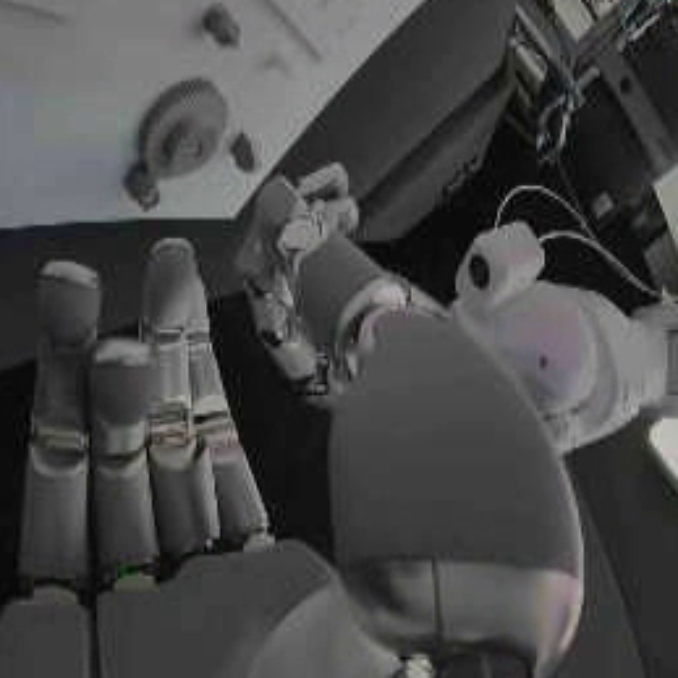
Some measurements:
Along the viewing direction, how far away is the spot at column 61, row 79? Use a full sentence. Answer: In this image, the depth of the spot at column 61, row 79 is roughly 10.5 cm.
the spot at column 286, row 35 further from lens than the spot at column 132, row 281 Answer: No.
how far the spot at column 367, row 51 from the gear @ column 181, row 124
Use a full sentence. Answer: A string stretched from the spot at column 367, row 51 to the gear @ column 181, row 124 would measure 18.1 cm.
